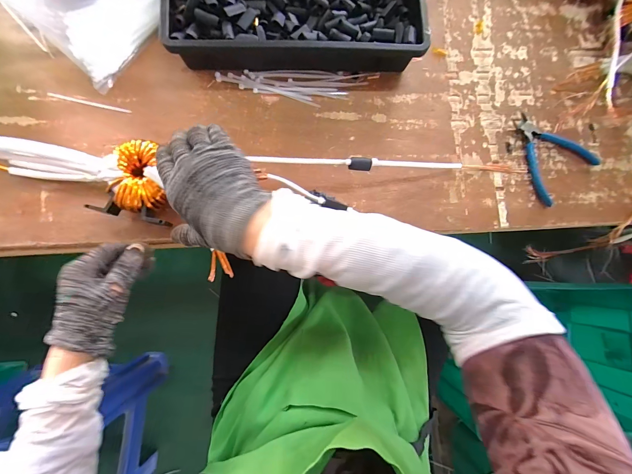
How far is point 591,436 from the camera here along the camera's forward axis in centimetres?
17.6

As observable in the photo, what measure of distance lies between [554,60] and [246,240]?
613 mm

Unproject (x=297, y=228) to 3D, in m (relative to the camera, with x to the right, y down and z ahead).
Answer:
(-0.015, -0.007, 0.235)

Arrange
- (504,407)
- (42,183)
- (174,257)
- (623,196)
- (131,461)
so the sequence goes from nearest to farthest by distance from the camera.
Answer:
(504,407) < (42,183) < (623,196) < (131,461) < (174,257)

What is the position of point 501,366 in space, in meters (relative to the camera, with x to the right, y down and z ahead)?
(0.136, 0.095, 0.210)

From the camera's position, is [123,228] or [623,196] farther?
[623,196]

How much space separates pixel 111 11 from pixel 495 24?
0.61 m

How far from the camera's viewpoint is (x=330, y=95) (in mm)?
452

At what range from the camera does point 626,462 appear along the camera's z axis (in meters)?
0.17

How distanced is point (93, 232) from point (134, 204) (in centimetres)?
9.3

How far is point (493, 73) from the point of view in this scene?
0.48m

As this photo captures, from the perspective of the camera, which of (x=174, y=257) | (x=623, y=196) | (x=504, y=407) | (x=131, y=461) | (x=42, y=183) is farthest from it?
(x=174, y=257)

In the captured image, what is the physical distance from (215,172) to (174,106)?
10.22 inches

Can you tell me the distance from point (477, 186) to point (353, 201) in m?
0.20

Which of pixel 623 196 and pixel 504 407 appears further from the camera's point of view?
pixel 623 196

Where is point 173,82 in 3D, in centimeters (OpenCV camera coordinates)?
(-21.9, -23.7, 43.7)

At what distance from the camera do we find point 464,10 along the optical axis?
0.49m

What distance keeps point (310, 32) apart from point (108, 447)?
1106 mm

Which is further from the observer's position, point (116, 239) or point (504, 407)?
point (116, 239)

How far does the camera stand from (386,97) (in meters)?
0.46

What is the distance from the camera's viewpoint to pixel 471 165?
450 millimetres

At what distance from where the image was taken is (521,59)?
48.6 cm

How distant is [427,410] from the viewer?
50.6cm
